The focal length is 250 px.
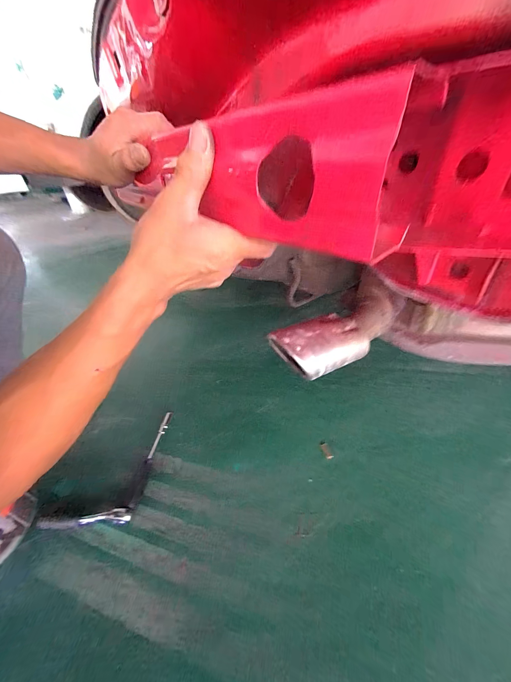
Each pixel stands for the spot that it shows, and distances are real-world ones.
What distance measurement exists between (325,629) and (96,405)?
1.258ft

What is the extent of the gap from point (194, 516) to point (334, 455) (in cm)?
26.4

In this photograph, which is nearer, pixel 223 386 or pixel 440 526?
pixel 440 526

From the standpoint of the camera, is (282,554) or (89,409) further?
(282,554)

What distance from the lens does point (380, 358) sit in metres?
0.678

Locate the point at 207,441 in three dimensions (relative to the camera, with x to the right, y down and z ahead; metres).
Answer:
(-0.097, 0.206, 0.511)

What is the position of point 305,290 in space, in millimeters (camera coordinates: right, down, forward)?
(99, -98, 489)

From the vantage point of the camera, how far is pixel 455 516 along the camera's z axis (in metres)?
0.382

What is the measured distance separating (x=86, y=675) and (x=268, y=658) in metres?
0.209

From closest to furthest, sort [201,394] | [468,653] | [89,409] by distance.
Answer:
1. [89,409]
2. [468,653]
3. [201,394]

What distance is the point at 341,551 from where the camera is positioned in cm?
35.8

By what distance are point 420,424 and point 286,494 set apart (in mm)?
308

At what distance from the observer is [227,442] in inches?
19.89

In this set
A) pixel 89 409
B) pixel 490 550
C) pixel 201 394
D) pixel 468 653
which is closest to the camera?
pixel 89 409

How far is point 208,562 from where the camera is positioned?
0.356 meters

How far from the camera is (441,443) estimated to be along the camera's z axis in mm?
470

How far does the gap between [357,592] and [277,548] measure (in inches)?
4.39

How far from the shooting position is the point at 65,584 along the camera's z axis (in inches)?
14.05

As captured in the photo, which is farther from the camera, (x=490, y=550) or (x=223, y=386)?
(x=223, y=386)

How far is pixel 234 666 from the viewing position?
275 mm

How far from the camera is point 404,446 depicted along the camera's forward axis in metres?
0.473

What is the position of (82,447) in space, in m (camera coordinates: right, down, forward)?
(-0.355, 0.219, 0.516)

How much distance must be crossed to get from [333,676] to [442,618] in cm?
14.8
